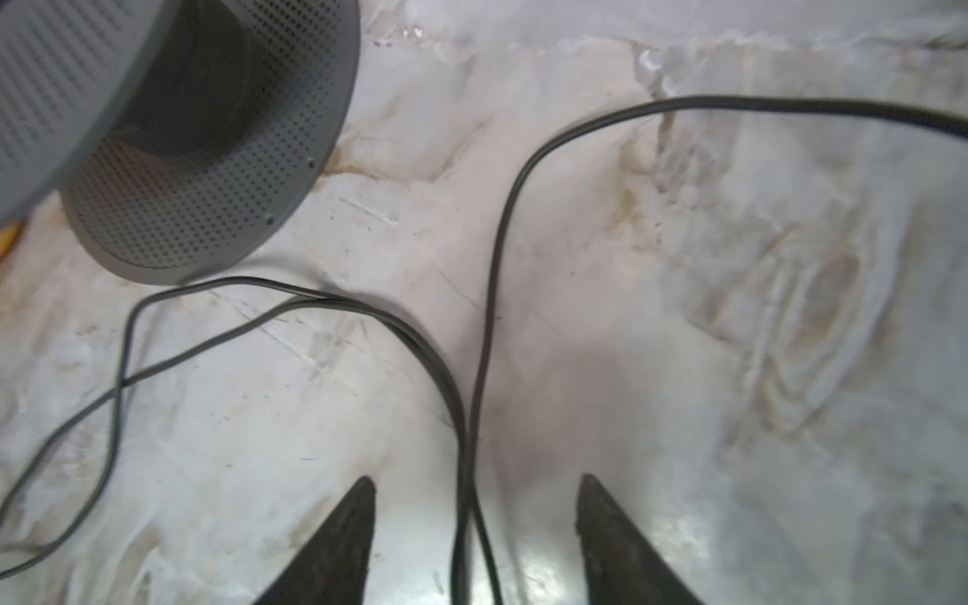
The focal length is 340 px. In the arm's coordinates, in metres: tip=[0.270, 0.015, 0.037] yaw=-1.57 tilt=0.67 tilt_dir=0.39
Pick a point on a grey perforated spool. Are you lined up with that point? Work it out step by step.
Grey perforated spool: pixel (166, 221)
Spot straight below the gripper: (492, 465)
Offset right in the image ~ -0.163 m
Offset up in the image ~ 0.096 m
Image right, in the arm's axes = (cos(yaw), sin(yaw)) = (cos(-1.57), sin(-1.57)) = (0.001, -1.000)
Image up, in the arm's axes = (-sin(yaw), cos(yaw)) = (1.000, 0.001)
Move = offset right * image right + offset up * image up = -0.163 * (0.001, -1.000) + 0.096 * (1.000, 0.001) = (0.096, 0.163) m
Target = tip + move = (0.270, 0.015) + (0.096, 0.163) = (0.366, 0.178) m
Distance to move = sqrt(0.096**2 + 0.163**2) = 0.189 m
Lined up (within 0.02 m)? 0.189 >= 0.02, so no
